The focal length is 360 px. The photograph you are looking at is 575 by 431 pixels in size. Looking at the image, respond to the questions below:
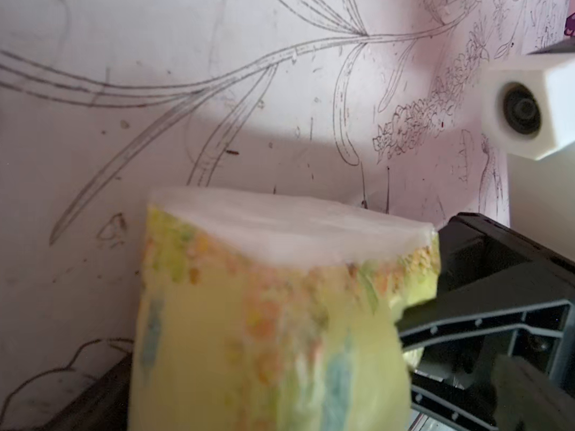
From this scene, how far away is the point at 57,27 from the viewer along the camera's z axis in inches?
2.83

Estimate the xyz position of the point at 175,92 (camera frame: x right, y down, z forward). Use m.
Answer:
(-0.027, -0.029, 0.091)

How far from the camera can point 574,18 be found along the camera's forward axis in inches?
18.98

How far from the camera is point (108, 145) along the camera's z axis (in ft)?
0.274

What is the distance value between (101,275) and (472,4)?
0.243 m

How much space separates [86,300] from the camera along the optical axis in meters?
0.088

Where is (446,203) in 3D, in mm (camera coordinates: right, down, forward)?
(114, -8, 246)

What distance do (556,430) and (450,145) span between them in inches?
7.24

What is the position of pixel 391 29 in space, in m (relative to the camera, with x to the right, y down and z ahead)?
(0.047, -0.078, 0.150)

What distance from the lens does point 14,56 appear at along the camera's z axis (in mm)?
69

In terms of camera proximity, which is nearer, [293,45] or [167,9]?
[167,9]

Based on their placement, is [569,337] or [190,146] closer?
[190,146]

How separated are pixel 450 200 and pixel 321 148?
0.512 feet

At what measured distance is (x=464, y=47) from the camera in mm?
210

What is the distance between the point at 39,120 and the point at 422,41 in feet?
0.546

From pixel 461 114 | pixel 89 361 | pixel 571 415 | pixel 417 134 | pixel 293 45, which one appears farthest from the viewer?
pixel 461 114

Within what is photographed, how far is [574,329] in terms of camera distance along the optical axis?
0.402 feet

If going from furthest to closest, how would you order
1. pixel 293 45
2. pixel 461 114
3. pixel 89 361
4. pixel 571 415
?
pixel 461 114
pixel 293 45
pixel 89 361
pixel 571 415

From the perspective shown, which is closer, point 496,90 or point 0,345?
point 0,345

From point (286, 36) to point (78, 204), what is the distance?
7.3cm

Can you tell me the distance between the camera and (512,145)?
4.84 inches

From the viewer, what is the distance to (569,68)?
106mm

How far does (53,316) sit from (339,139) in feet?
0.336
